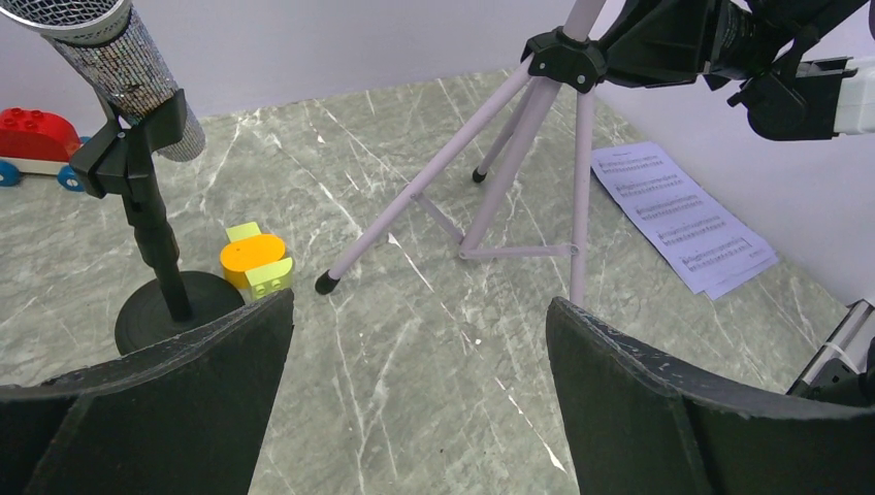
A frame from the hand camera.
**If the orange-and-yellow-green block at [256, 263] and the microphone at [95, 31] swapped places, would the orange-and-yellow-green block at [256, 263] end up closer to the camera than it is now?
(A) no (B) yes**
(B)

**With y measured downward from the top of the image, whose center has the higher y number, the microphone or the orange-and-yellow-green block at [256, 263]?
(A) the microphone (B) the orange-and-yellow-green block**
(B)

